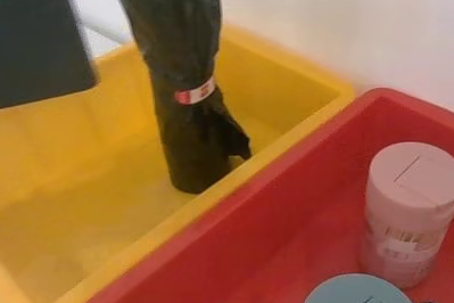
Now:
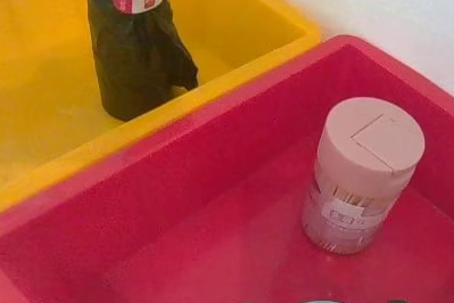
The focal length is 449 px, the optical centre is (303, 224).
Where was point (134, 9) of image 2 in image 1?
[192, 100]
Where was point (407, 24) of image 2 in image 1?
[432, 70]
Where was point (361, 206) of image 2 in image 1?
[413, 242]
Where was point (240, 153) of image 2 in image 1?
[296, 208]
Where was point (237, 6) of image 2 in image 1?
[277, 79]
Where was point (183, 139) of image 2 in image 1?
[247, 204]
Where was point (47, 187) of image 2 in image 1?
[140, 260]
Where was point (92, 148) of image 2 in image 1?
[173, 222]
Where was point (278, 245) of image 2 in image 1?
hidden
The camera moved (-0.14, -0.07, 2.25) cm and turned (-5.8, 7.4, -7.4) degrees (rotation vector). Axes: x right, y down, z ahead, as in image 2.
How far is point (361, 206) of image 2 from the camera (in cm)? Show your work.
In image 1: (413, 242)
Lens distortion: small
Without the rotation = (413, 242) rotated by (5.8, -7.4, 7.4) degrees = (353, 207)
Parallax in x = 353 - 361 = -8 px, too small to triangulate
Estimated depth ~ 22.3 cm
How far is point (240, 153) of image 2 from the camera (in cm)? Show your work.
In image 1: (296, 208)
Lens distortion: small
Without the rotation = (296, 208) rotated by (5.8, -7.4, 7.4) degrees = (242, 157)
Parallax in y = 157 - 153 = 4 px, too small to triangulate
Estimated depth ~ 25.8 cm
